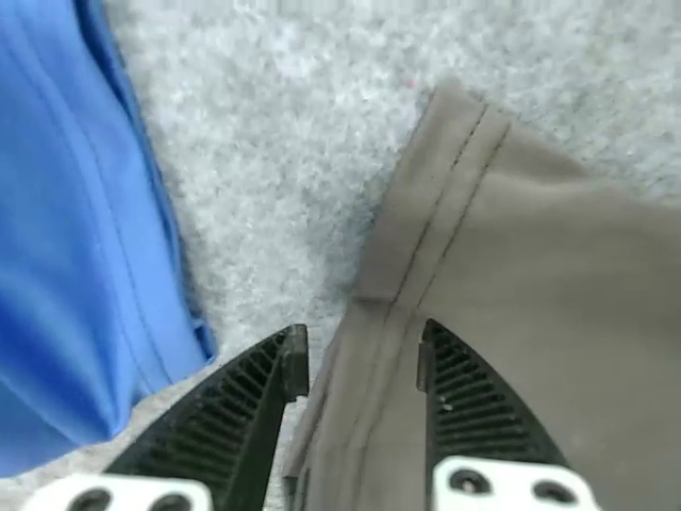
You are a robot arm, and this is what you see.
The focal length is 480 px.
Prompt: Please tell me the depth of the blue shirt seen at (64,245) as seen from the camera.
Response: 11.9 cm

Prompt: For the log: distance between the blue shirt seen at (64,245) and the surface at (441,314)?
Response: 9.8 cm

Prompt: How far off is the surface at (441,314) from whoever took this picture?
Response: 13.2 cm

Prompt: Where along the depth axis is the surface at (146,282), counting from the camera?
Response: 12.0 cm

Prompt: depth of the surface at (93,147)
Response: 10.6 cm

Prompt: How far is the surface at (571,442) from the surface at (146,282)?
Response: 12.9 cm

